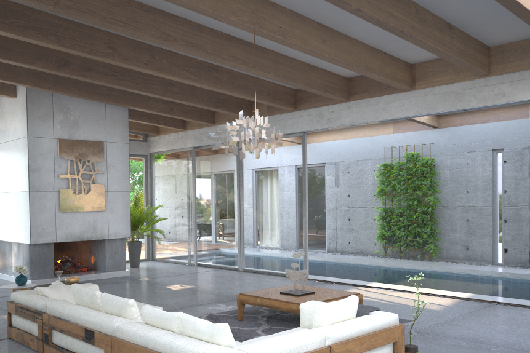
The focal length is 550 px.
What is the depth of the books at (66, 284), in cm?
704.5
